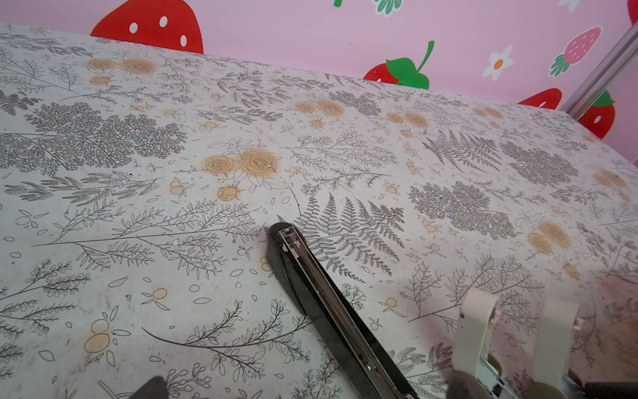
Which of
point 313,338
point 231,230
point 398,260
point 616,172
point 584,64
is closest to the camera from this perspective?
point 313,338

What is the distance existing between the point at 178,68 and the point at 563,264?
0.531 meters

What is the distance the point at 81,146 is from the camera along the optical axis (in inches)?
10.50

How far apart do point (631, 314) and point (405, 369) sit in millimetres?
277

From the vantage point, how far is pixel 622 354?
25.6 centimetres

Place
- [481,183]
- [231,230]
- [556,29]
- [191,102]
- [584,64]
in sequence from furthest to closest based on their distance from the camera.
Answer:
[584,64]
[556,29]
[481,183]
[191,102]
[231,230]

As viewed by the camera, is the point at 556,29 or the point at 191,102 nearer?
the point at 191,102

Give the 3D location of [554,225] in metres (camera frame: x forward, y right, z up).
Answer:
(0.372, 0.300, -0.033)

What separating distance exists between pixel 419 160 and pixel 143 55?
1.331ft

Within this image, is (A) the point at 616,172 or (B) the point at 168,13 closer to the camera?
(B) the point at 168,13

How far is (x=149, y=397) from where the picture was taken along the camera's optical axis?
76 mm

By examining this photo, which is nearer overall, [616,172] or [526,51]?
[616,172]

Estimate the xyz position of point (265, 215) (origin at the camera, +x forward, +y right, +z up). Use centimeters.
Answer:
(26.4, -5.1, -1.5)

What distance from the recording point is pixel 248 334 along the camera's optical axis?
18.7cm

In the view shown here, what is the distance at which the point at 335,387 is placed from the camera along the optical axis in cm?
17.8

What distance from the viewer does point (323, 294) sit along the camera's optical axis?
0.190m

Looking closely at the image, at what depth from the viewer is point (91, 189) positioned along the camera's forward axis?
23.6 centimetres

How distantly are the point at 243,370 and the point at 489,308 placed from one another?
154 mm

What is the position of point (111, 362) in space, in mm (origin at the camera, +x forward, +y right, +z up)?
(157, -124, -90)

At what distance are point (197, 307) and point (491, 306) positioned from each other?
0.620 feet

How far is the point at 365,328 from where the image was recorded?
182 millimetres

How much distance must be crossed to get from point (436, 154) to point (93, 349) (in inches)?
16.68

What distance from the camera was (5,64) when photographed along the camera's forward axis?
1.055 ft
